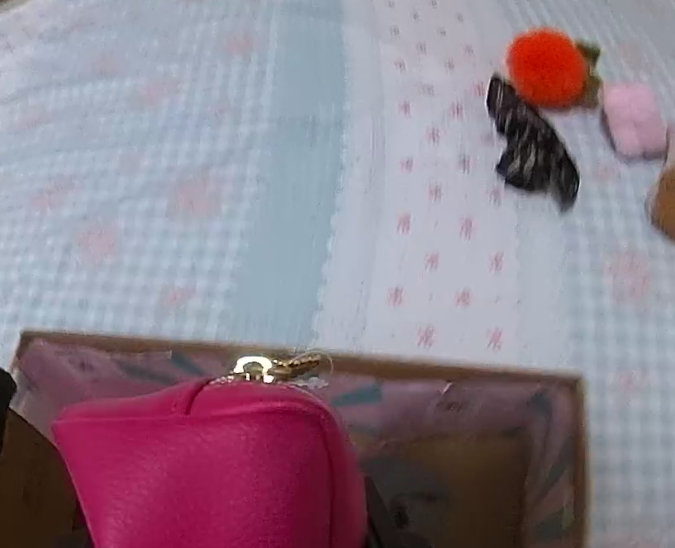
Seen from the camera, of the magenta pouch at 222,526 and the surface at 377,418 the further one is the surface at 377,418.
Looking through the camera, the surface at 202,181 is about 403 millimeters away.
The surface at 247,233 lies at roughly 374 millimeters from the camera.
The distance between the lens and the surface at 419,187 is 376 millimeters.
